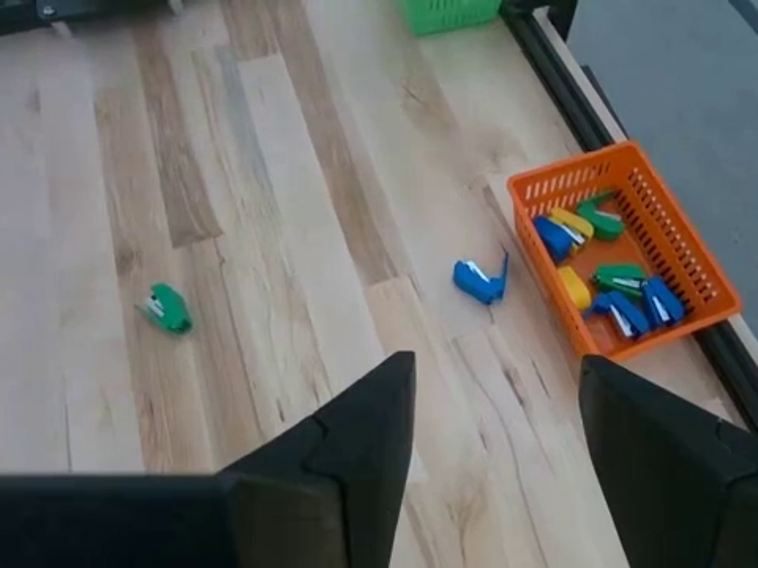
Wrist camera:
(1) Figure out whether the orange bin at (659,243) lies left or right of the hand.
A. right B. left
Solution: A
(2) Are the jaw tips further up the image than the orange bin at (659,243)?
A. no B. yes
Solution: A
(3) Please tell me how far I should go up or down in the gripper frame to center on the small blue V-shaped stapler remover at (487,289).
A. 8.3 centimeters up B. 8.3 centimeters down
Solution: B
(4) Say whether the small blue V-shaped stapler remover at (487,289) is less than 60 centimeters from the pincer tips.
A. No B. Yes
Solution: B
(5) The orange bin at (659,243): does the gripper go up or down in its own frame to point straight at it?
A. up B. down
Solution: B
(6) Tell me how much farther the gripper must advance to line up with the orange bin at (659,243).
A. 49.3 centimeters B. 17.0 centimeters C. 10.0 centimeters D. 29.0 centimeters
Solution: D
